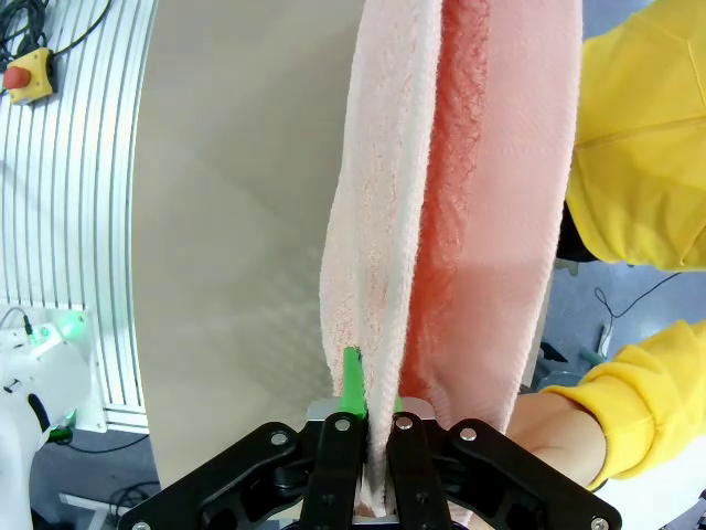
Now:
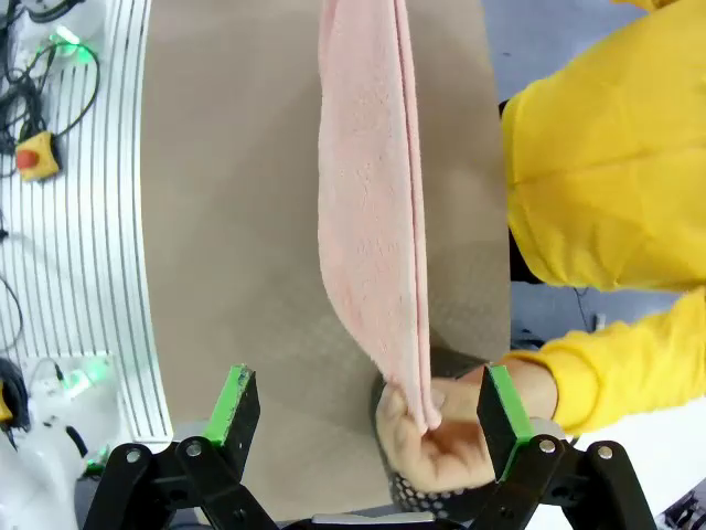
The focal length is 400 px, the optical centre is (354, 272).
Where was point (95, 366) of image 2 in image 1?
[69, 320]
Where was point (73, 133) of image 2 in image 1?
[75, 52]
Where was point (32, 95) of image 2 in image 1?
[36, 7]
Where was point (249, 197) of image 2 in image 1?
[269, 148]
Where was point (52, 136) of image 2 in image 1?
[50, 54]
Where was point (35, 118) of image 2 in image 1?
[35, 33]
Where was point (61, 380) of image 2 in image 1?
[29, 333]
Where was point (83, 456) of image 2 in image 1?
[44, 429]
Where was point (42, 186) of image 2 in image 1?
[32, 109]
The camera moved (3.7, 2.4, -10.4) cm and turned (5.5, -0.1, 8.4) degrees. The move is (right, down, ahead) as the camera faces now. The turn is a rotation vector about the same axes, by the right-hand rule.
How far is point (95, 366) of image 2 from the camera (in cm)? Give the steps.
Match in image 1: (69, 320)
Lens distortion: too large to triangulate
Depth: about 65.3 cm
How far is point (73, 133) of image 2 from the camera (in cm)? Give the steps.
Match in image 1: (75, 52)
Lens distortion: too large to triangulate
Depth: about 61.4 cm
